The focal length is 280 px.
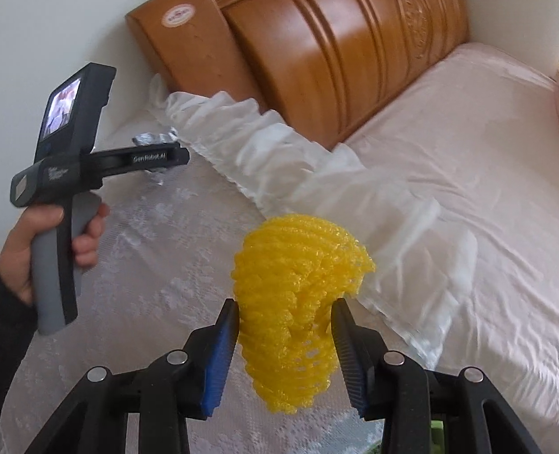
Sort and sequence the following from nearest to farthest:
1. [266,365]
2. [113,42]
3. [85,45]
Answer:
[266,365]
[85,45]
[113,42]

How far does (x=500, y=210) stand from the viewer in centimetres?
49.2

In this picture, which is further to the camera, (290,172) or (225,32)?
(225,32)

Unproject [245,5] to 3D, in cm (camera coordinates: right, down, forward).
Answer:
(-6.3, -40.9, 38.1)

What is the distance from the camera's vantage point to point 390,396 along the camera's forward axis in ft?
0.196

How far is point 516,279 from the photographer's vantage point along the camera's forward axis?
0.407 metres

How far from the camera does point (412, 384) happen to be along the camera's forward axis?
0.059 meters

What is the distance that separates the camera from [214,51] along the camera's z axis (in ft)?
1.315

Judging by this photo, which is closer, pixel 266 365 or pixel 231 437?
pixel 266 365

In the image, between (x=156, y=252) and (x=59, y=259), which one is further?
(x=156, y=252)

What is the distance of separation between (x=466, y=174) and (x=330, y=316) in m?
0.659

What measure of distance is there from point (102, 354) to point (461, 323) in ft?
1.817

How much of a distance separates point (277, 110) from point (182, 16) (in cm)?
26.8

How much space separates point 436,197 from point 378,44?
42.5 centimetres

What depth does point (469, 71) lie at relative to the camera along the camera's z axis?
2.554 feet

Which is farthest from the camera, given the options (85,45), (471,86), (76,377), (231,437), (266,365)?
(471,86)

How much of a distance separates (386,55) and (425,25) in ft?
0.985

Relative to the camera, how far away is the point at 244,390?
169mm

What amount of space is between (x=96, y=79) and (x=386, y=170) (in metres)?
0.607

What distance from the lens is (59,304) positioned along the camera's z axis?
0.158 metres

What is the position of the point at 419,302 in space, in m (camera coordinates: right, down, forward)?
(0.095, 0.051, 0.164)

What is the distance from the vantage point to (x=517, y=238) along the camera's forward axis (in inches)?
17.65

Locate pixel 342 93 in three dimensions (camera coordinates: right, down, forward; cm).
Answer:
(14.8, -31.8, 58.7)
